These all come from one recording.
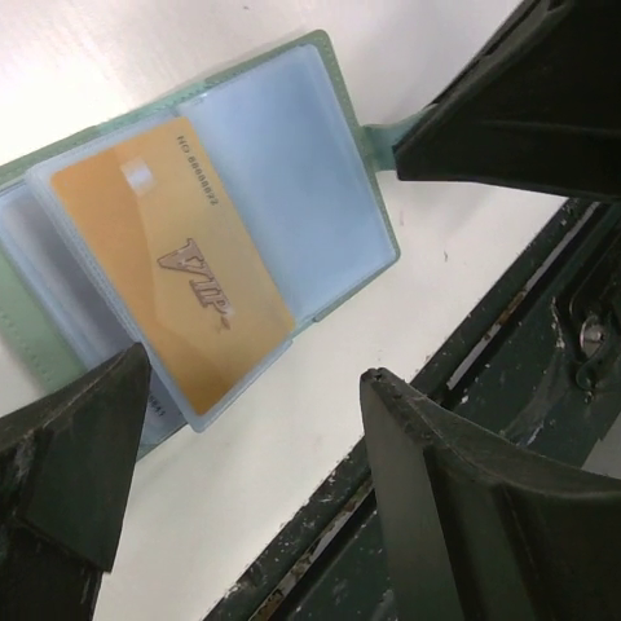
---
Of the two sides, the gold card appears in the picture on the left.
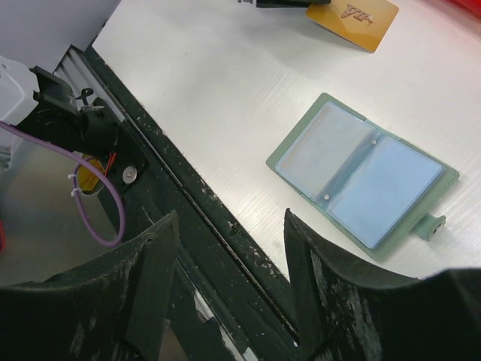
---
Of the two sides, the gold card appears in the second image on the right.
